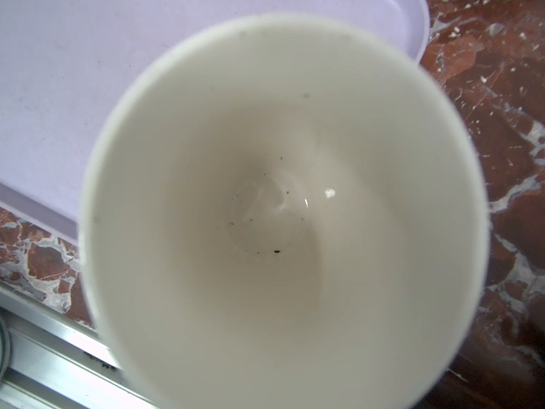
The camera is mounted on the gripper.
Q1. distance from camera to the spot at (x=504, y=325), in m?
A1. Roughly 0.168 m from the viewpoint.

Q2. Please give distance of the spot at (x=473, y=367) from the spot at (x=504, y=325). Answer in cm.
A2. Approximately 3.4 cm.

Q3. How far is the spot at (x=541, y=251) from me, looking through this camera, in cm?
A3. Maybe 17.0 cm.

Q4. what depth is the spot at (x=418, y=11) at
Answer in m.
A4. 0.149 m or so.

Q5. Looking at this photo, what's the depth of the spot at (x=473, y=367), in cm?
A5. Somewhere near 16.6 cm.

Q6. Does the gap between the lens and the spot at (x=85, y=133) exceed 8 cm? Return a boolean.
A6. True

